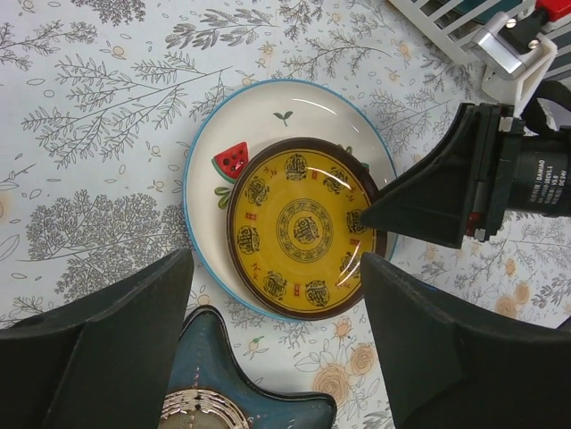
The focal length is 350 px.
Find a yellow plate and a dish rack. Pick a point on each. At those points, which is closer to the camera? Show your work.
Yellow plate: pixel (298, 240), depth: about 29.8 cm
Dish rack: pixel (451, 30), depth: about 38.0 cm
Compare the depths: 29.8 < 38.0
Closer to the camera: yellow plate
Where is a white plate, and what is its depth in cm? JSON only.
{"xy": [322, 115], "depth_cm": 32.1}
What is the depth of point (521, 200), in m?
0.243
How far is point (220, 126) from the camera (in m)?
0.278
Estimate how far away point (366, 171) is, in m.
0.318
